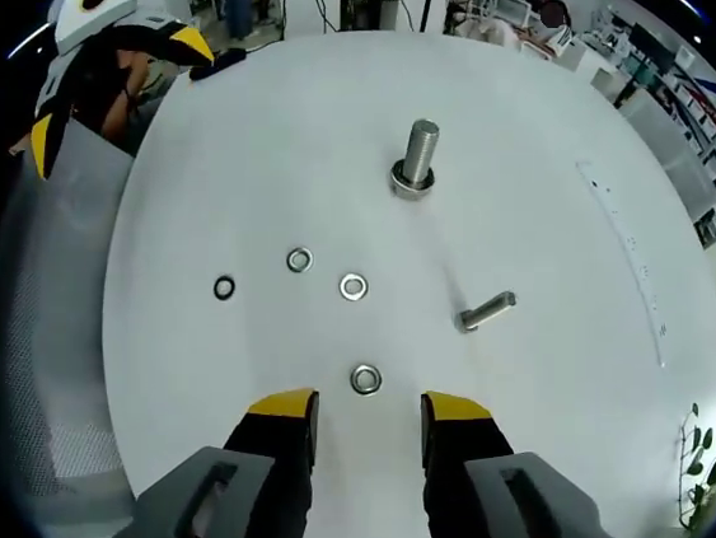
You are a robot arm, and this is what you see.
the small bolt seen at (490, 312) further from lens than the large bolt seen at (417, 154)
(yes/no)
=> no
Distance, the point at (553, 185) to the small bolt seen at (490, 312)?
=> I'd say 20.9 centimetres.
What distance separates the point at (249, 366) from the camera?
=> Depth: 15.7 centimetres.
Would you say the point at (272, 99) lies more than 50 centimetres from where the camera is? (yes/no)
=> no
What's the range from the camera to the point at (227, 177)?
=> That's 21.9 centimetres.
